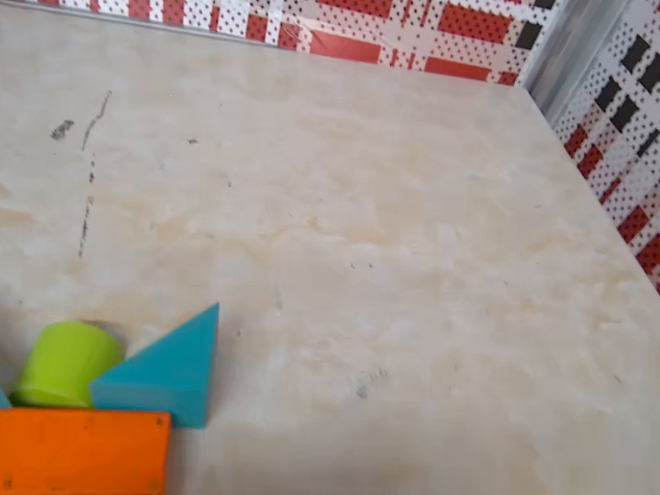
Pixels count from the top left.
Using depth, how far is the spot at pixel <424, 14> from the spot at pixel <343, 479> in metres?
0.411
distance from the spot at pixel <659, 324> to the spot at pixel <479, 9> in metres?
0.302
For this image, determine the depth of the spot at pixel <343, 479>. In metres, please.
0.183
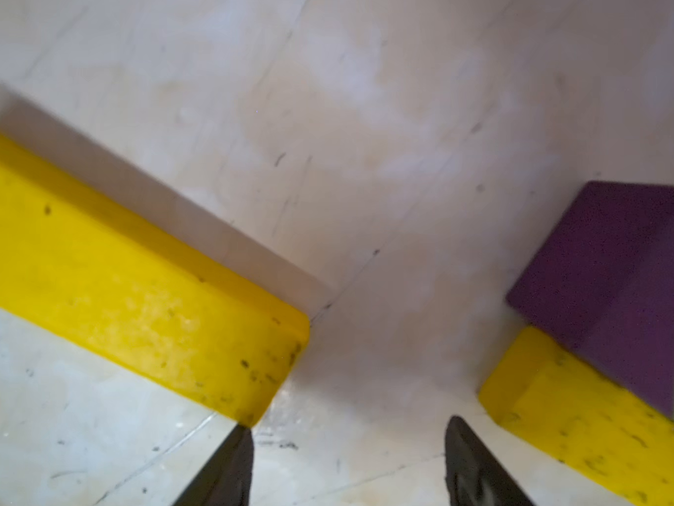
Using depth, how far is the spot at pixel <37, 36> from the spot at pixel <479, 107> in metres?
0.112
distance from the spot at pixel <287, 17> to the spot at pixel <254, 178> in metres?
0.038
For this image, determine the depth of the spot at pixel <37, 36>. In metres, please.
0.079
